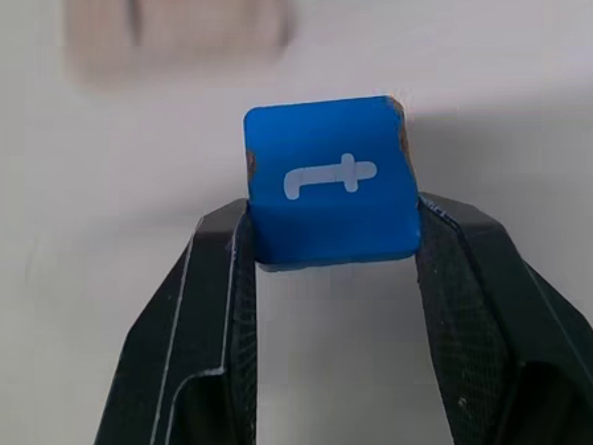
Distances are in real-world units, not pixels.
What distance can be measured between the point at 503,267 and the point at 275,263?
3.9 cm

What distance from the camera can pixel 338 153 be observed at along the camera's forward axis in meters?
0.10

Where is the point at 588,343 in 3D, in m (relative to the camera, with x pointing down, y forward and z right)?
(0.014, 0.062, 0.034)

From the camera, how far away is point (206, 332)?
64mm

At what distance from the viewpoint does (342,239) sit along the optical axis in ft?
0.31

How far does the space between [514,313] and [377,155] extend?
42mm

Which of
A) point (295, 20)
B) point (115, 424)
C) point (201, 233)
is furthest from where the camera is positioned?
point (295, 20)

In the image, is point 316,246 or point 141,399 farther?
point 316,246

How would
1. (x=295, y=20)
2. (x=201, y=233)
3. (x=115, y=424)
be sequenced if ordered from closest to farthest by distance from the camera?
(x=115, y=424)
(x=201, y=233)
(x=295, y=20)

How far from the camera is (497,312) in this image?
0.06 m

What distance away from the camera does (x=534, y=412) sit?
6.3 cm

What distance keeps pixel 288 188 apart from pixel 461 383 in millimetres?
44

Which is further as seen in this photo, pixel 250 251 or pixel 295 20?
pixel 295 20

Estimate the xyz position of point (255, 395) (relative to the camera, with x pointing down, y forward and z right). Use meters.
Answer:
(0.026, 0.078, -0.006)

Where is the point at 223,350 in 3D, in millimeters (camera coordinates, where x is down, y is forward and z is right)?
(15, 62, -9)

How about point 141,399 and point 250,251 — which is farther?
point 250,251

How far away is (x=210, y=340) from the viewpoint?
63 millimetres

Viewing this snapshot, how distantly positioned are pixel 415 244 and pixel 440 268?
0.01 metres

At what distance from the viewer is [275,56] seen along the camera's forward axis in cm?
14.1

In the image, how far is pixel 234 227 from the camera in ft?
0.26

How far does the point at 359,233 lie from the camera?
0.308ft
